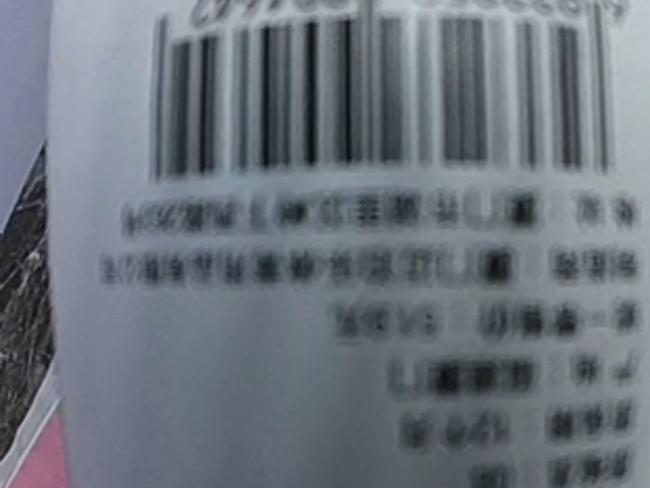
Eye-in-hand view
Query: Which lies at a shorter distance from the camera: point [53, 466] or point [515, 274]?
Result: point [515, 274]
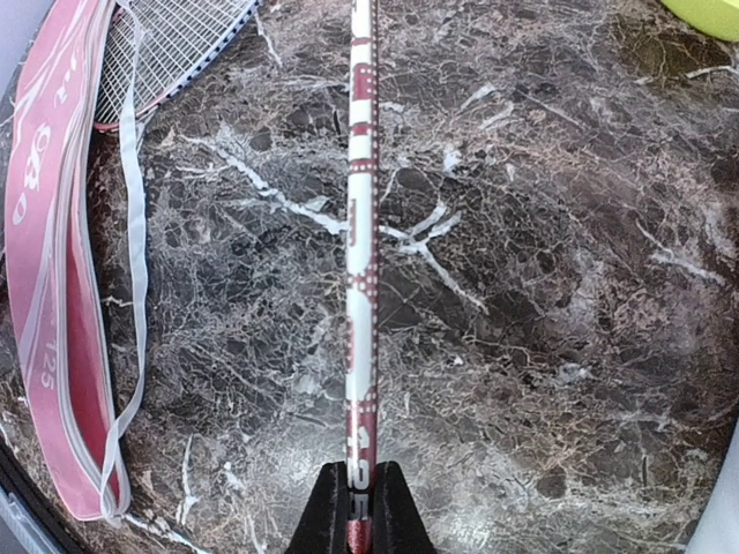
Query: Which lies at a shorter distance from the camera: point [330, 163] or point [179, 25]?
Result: point [330, 163]
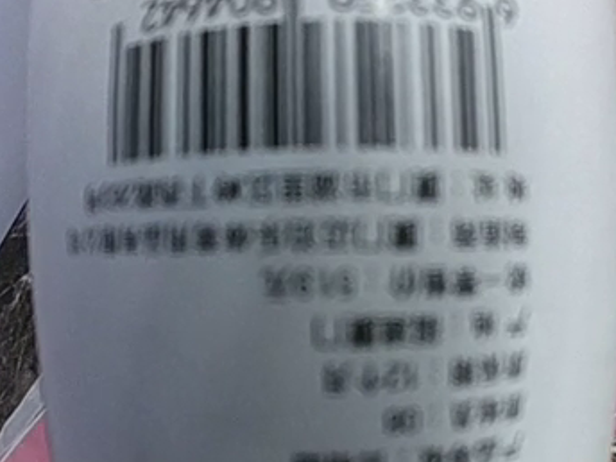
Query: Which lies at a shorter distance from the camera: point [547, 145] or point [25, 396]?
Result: point [547, 145]
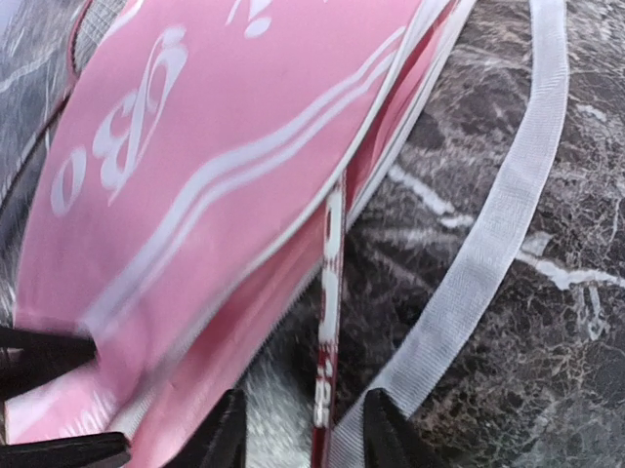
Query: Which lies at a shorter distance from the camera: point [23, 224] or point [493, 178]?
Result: point [493, 178]
